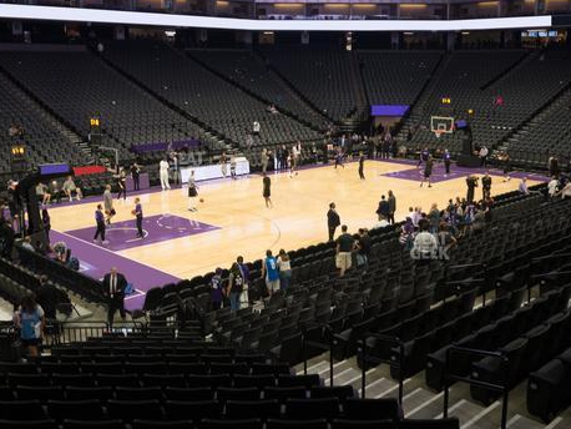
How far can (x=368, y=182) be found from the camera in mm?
30888

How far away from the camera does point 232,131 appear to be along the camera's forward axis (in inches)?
1486

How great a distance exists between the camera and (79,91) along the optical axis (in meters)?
35.7

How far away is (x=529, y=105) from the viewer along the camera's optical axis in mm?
39445

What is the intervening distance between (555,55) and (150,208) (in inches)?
1311

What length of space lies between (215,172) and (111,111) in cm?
770

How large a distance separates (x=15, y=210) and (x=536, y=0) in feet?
139

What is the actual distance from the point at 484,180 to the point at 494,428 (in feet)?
63.1

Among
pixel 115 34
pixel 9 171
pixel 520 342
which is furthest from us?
pixel 115 34

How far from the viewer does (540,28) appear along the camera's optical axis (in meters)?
43.2

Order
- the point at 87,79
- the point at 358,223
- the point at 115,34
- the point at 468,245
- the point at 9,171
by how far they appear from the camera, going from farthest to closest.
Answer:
1. the point at 115,34
2. the point at 87,79
3. the point at 9,171
4. the point at 358,223
5. the point at 468,245

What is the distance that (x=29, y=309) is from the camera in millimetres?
9815

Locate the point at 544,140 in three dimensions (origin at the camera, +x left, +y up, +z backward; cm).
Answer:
(-1560, 446, -3589)

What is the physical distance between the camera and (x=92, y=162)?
30291 millimetres

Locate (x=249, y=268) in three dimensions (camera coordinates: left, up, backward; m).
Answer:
(0.89, -1.37, -15.53)

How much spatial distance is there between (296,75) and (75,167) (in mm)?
22873

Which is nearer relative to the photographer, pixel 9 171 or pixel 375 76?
pixel 9 171

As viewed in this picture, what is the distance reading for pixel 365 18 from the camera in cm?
4755

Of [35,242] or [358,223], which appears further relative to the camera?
[358,223]

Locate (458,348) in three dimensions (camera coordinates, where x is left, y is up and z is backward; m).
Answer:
(-1.79, -1.39, -6.29)

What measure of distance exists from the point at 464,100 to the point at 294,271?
3165 cm

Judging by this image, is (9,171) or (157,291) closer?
(157,291)

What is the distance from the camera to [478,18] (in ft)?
152
